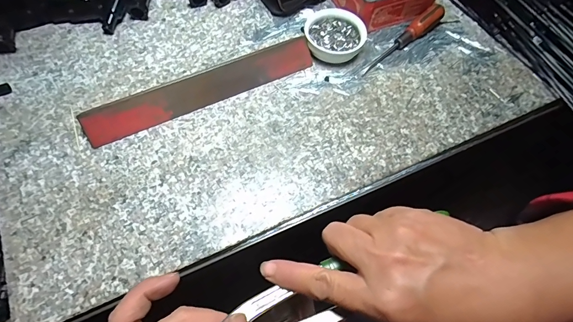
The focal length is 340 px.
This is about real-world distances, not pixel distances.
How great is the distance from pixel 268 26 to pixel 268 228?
270 mm

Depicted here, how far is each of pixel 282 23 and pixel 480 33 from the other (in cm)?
26.5

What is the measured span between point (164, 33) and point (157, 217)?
0.245 m

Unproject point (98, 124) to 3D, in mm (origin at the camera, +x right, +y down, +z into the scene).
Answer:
(-193, -37, 347)

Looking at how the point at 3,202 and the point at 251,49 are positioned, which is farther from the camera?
the point at 251,49

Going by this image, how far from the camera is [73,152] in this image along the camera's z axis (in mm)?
347

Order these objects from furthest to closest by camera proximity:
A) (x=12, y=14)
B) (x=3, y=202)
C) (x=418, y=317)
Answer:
(x=12, y=14) > (x=3, y=202) > (x=418, y=317)

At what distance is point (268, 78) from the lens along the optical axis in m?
0.404

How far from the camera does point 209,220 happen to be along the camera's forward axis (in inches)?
12.69

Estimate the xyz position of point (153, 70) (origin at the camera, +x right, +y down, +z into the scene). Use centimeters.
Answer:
(-15.7, -10.7, 40.3)

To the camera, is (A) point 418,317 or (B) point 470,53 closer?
(A) point 418,317

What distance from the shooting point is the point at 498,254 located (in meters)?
0.197

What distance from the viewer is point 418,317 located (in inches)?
7.20

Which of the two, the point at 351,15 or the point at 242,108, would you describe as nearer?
the point at 242,108

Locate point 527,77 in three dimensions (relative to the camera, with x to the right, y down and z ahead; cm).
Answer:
(30.0, -10.4, 43.1)

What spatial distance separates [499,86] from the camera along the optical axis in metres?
0.424

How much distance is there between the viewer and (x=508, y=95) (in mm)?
417

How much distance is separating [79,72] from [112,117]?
0.097 meters

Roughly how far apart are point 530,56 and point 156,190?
1.564ft

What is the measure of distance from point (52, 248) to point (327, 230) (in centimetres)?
25.1

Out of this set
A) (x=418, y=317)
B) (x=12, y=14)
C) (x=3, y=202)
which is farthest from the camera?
(x=12, y=14)

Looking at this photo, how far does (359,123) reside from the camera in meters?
0.386

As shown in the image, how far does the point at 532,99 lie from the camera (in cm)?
41.4
